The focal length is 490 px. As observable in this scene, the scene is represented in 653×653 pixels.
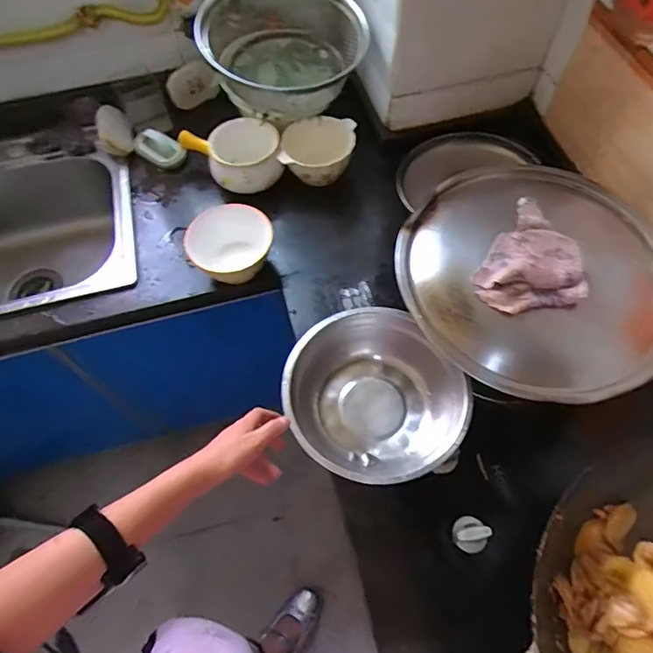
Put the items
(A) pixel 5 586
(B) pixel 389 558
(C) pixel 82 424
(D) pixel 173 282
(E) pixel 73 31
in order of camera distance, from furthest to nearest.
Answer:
(C) pixel 82 424 → (E) pixel 73 31 → (D) pixel 173 282 → (B) pixel 389 558 → (A) pixel 5 586

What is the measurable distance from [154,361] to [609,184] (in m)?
0.916

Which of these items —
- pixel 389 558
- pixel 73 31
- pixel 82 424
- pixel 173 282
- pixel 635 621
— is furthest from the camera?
pixel 82 424

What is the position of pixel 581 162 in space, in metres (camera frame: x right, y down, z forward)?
(0.410, -0.264, 0.784)

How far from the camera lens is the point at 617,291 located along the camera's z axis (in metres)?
0.607

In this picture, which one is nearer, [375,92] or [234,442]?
[234,442]

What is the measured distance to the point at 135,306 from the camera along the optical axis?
2.570ft

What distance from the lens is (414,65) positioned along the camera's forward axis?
0.759 metres

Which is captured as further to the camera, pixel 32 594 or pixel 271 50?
pixel 271 50

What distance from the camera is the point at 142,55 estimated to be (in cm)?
87.7

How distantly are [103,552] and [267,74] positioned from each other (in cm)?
74.6

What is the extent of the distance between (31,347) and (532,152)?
94.4 cm

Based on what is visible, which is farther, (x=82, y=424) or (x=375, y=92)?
(x=82, y=424)

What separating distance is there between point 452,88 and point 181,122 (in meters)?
0.521

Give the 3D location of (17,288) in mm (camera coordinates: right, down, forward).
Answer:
(-605, -74, 953)

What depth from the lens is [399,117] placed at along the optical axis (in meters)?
0.833

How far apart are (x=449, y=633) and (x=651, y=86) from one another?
2.497ft

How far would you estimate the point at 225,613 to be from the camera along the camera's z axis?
1.247 meters

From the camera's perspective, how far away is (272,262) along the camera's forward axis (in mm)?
804

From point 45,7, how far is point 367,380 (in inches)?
31.01

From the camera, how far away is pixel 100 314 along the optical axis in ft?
2.468

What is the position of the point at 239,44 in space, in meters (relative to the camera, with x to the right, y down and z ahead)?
(-0.151, -0.488, 0.843)

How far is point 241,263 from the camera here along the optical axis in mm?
802
